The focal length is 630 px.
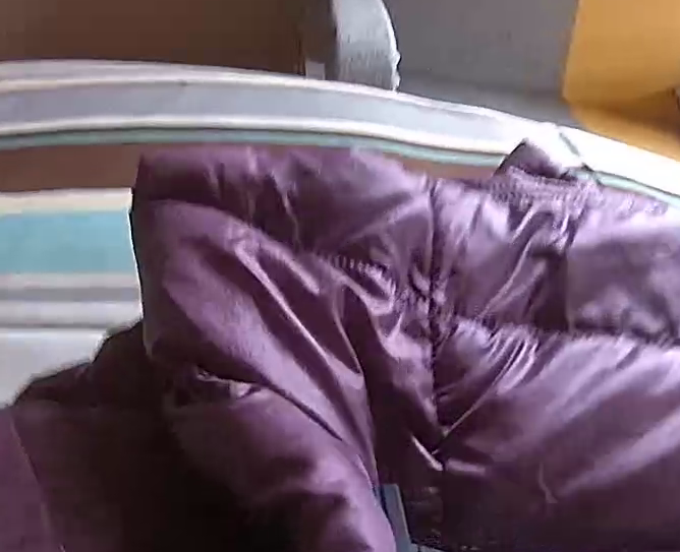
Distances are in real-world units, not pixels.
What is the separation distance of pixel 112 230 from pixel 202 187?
0.444ft

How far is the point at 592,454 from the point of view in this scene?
120 mm

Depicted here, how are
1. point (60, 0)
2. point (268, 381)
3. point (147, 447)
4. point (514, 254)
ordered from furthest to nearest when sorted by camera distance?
point (60, 0)
point (514, 254)
point (147, 447)
point (268, 381)

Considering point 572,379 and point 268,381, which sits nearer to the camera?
point 268,381

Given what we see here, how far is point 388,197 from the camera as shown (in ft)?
0.489

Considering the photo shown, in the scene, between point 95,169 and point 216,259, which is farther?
point 95,169

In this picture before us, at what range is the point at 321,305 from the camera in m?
0.124

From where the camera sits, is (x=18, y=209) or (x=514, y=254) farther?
(x=18, y=209)

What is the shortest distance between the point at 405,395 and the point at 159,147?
0.232 meters

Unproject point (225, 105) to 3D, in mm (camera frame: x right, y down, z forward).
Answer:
(-65, -100, 350)

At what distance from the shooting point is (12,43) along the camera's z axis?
1246mm

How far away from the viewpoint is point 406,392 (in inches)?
4.80

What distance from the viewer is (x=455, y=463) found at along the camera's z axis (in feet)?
0.394

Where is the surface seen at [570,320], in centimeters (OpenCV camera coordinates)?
(5.5, 1.0, 14.2)

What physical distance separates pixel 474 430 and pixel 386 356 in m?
0.024

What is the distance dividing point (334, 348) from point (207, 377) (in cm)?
2.7

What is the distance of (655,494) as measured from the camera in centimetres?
11.6

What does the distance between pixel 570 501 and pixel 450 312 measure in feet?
0.162

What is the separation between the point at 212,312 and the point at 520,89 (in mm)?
986

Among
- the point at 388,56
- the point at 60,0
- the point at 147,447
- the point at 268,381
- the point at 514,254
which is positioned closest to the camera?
the point at 268,381

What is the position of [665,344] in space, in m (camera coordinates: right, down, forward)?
(0.081, 0.015, 0.141)

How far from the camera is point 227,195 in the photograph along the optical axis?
5.45 inches

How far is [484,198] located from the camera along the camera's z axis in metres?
0.164
